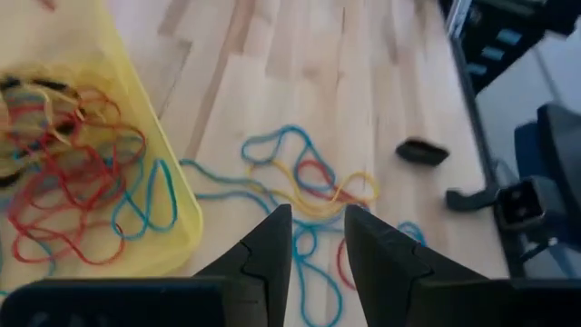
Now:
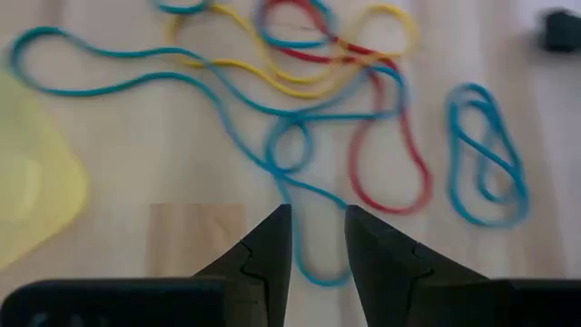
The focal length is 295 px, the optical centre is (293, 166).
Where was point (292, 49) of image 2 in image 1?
[311, 189]
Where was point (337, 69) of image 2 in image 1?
[335, 204]
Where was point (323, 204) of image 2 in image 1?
[320, 279]
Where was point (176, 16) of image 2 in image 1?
[253, 164]
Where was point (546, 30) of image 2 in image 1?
[447, 199]
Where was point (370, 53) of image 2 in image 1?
[353, 198]
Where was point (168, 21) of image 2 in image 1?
[248, 165]
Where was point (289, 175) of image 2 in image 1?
[303, 259]
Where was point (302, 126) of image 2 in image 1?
[313, 232]
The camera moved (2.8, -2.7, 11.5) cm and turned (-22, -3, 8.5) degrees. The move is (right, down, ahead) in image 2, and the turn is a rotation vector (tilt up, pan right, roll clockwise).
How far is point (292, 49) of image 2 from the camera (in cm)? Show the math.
In image 1: (311, 189)
Lens distortion: small
Corrected for the turn = (311, 189) rotated by (22, 3, -8.5) degrees = (323, 69)
Disparity in x = 323 - 292 = 31 px
Pixels from centre = 323 - 293 = 30 px
Depth = (focal length * move right - pixels from centre * move ahead) / disparity = (295 * 2.8 - 30 * 11.5) / 31 = (826 - 345) / 31 = 481 / 31 = 15.5 cm
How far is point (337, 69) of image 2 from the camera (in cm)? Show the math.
In image 1: (335, 204)
Lens distortion: small
Corrected for the turn = (335, 204) rotated by (22, 3, -8.5) degrees = (349, 81)
Disparity in x = 349 - 337 = 12 px
Pixels from centre = 349 - 293 = 56 px
Depth = (focal length * move right - pixels from centre * move ahead) / disparity = (295 * 2.8 - 56 * 11.5) / 12 = (826 - 644) / 12 = 182 / 12 = 15.2 cm
